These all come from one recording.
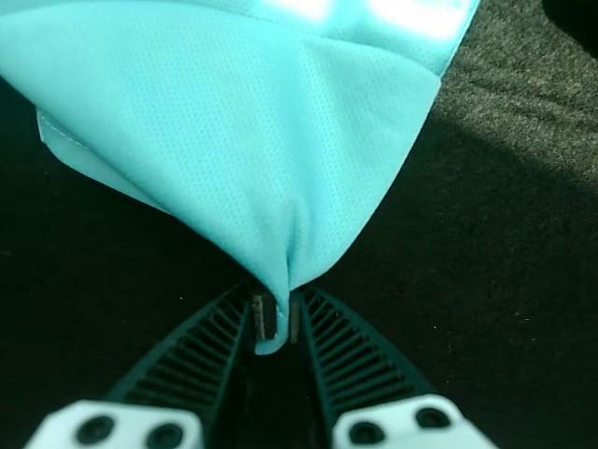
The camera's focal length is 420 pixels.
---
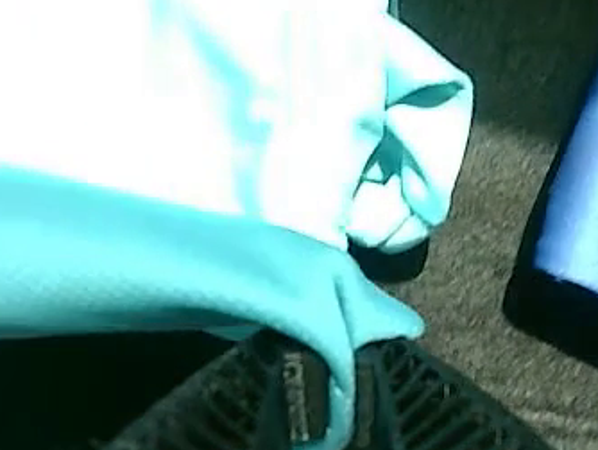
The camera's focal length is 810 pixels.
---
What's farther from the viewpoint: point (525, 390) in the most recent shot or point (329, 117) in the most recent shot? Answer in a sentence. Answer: Of point (525, 390) in the most recent shot and point (329, 117) in the most recent shot, the one farther from the camera is point (525, 390) in the most recent shot.
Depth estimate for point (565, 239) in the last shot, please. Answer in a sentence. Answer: The photo places point (565, 239) in the last shot at a depth of 19.6 centimeters.
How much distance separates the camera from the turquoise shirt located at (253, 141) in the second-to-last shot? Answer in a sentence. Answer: The turquoise shirt located at (253, 141) in the second-to-last shot has a depth from the camera of 12.9 centimeters.
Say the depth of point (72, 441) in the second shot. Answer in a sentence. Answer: Point (72, 441) in the second shot has a depth from the camera of 23.7 centimeters.
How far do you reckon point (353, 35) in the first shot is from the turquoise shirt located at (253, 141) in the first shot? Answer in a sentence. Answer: The distance from point (353, 35) in the first shot to the turquoise shirt located at (253, 141) in the first shot is 4.7 centimeters.
